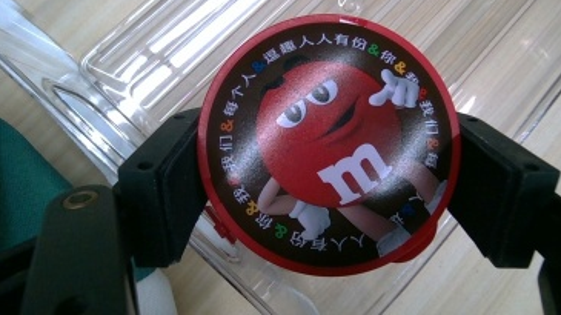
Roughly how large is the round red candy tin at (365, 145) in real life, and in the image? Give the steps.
Real size ≈ 5.8 cm
Edges: (199, 145), (458, 145)
Apparent size = 458 - 199 = 259 px
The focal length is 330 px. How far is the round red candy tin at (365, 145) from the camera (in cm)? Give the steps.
Depth = focal length * real size / apparent size = 330 * 5.8 / 259 = 7.4 cm
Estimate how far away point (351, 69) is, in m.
0.071
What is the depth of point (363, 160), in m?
0.070
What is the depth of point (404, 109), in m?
0.072
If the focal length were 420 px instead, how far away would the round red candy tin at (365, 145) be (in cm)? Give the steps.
Depth = focal length * real size / apparent size = 420 * 5.8 / 259 = 9.4 cm
